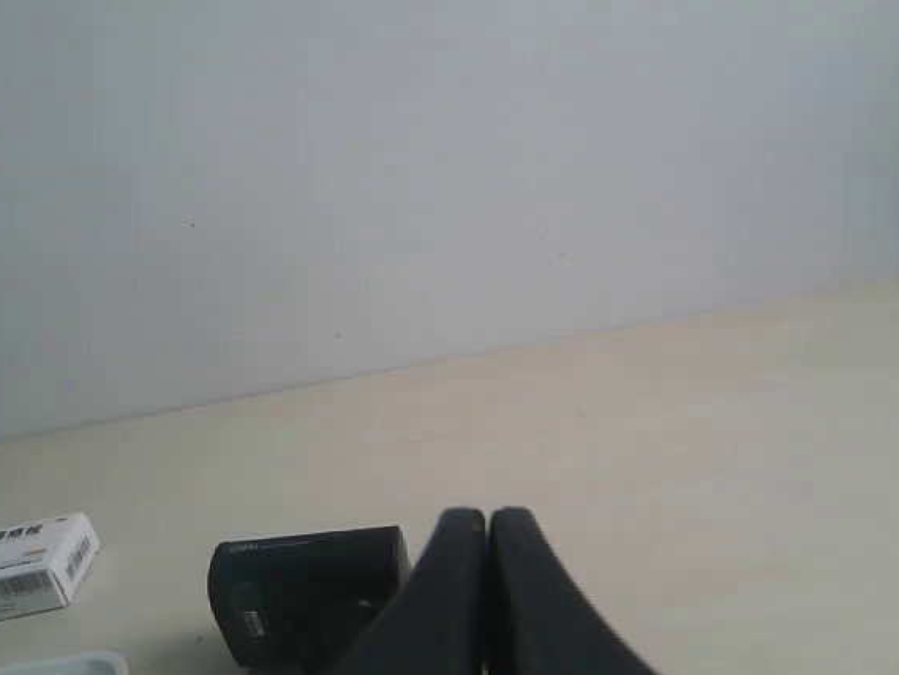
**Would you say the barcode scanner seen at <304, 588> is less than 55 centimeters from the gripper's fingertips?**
yep

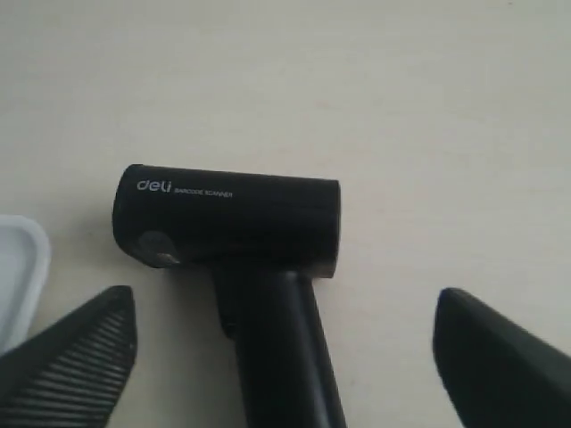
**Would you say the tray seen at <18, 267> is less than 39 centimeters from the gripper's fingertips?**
yep

